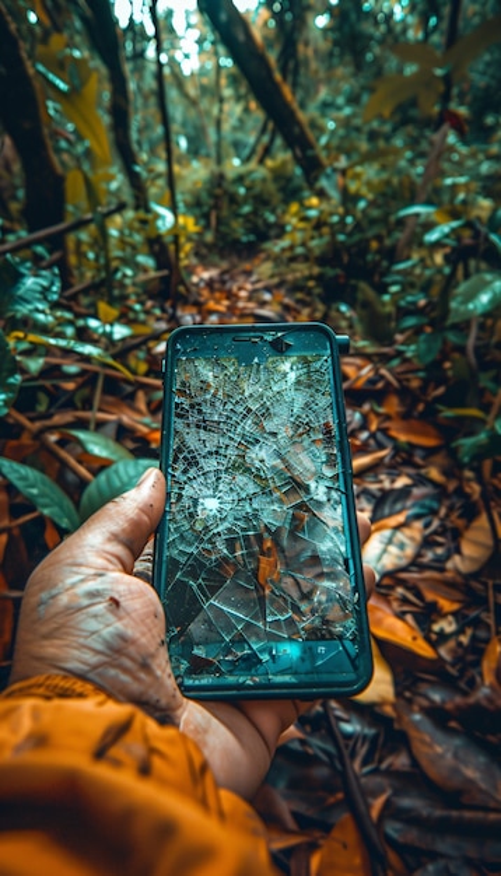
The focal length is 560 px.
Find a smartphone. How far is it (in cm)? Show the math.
Position in the image: (260, 517)
Edges: (247, 326), (272, 696)
Apparent size = sqrt((272 - 247)^2 + (696 - 326)^2) = 371 px
Physical size: about 14.3 cm
Depth = focal length * physical size / apparent size = 560 * 14.3 / 371 = 21.6 cm
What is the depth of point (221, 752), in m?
0.181
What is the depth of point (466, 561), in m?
0.289
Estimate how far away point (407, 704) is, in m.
0.243
